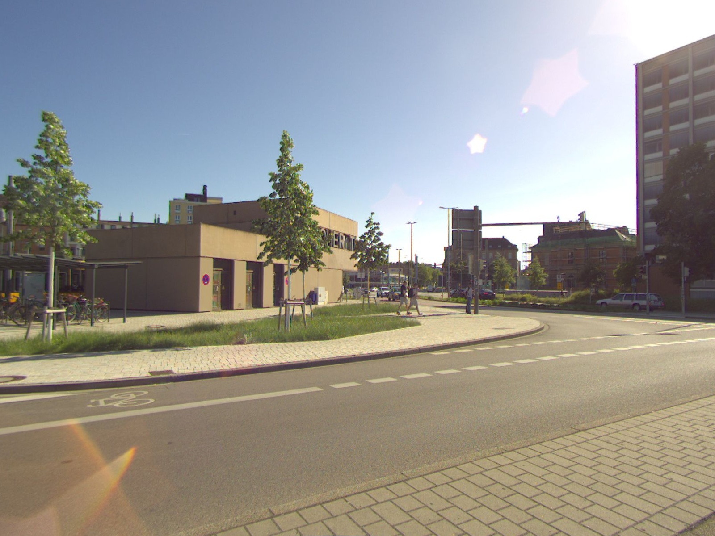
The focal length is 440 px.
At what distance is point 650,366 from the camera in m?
7.86

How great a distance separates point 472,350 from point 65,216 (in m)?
10.2

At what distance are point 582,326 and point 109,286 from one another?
24.5m

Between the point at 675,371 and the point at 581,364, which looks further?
the point at 581,364

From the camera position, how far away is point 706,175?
142 feet

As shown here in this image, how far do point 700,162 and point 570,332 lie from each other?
4118cm

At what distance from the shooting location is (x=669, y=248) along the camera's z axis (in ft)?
142

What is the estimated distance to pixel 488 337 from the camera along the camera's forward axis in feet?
41.1

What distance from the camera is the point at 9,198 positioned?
970 centimetres

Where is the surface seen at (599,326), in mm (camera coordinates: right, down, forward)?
(8640, 2017, 16100)

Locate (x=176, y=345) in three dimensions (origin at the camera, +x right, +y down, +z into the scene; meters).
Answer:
(-4.29, 1.78, 10.23)

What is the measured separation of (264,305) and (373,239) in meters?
7.68

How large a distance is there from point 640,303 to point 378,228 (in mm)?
23259

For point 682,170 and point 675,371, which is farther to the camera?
point 682,170

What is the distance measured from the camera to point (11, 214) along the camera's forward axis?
433 inches

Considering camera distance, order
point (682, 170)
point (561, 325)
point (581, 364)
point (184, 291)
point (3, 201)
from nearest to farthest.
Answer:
point (581, 364) → point (3, 201) → point (561, 325) → point (184, 291) → point (682, 170)

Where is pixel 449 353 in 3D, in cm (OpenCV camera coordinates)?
(199, 177, 963)

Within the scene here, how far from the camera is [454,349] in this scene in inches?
398

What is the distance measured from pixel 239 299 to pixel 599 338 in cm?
1957

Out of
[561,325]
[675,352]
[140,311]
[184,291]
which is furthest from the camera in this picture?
[184,291]

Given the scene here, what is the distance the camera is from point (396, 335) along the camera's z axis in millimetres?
12177

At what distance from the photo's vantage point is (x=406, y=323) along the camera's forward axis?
16.9 meters

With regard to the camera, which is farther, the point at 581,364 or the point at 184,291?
the point at 184,291
